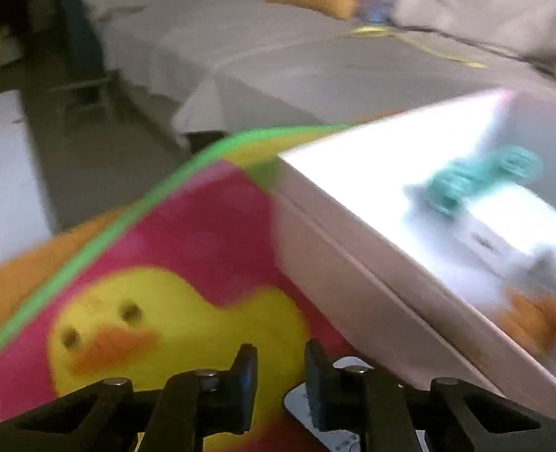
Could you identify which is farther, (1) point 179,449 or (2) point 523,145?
(2) point 523,145

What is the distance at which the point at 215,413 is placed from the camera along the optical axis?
0.088m

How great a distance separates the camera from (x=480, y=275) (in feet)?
0.680

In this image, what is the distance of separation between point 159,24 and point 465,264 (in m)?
1.344

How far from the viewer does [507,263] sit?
0.201 m

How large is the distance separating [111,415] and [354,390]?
57mm

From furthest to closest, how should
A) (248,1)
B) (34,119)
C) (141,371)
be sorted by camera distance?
(34,119)
(248,1)
(141,371)

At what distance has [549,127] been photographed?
0.239 metres

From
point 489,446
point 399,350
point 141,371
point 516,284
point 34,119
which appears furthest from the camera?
point 34,119

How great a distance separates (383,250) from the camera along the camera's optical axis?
0.137 metres

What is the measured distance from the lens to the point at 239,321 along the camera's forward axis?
196 millimetres

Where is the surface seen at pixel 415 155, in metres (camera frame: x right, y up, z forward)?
(0.078, 0.041, 0.225)

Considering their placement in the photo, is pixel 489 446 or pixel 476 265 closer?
pixel 489 446

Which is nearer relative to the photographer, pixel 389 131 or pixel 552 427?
pixel 552 427

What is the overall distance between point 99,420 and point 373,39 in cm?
99.0

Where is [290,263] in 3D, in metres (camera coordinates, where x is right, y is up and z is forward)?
(0.006, -0.019, 0.209)

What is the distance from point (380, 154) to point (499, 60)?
77.7cm

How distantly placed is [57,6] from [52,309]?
81.71 inches

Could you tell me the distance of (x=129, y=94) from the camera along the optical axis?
153.4cm

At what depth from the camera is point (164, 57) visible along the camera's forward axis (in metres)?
1.101

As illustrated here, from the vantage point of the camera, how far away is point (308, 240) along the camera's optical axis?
0.594 ft

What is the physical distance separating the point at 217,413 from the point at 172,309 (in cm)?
12.2

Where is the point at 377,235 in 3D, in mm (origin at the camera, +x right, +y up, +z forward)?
(33, -3, 137)
